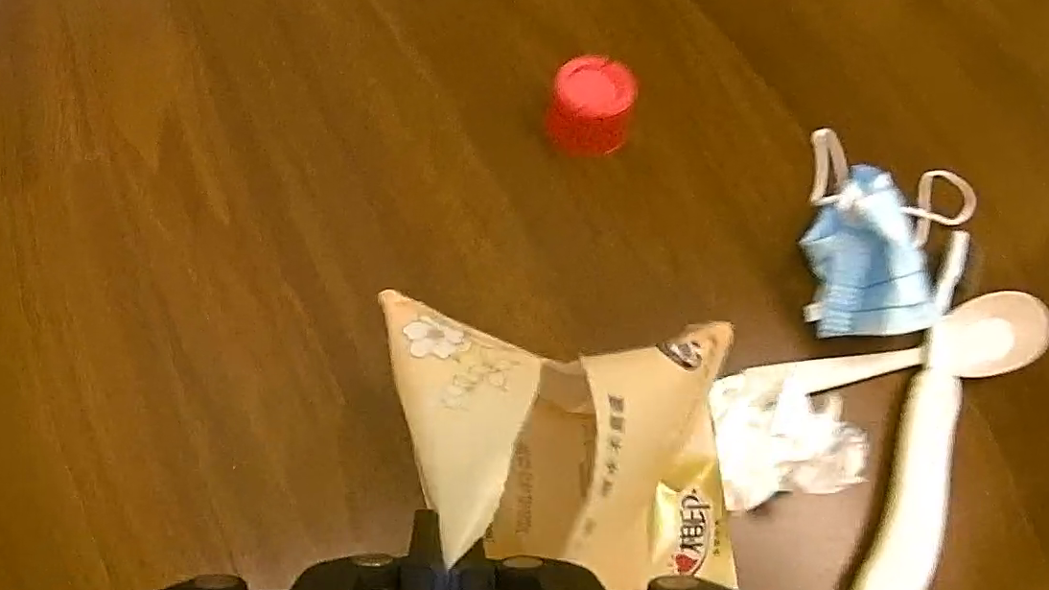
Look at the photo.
- How far does the camera sit from the tan paper bag at pixel 622,470?
A: 249 mm
B: 445 mm
C: 139 mm
- C
- I'd like to know the width of the red bottle cap at pixel 585,119.
A: 31 mm
B: 20 mm
- A
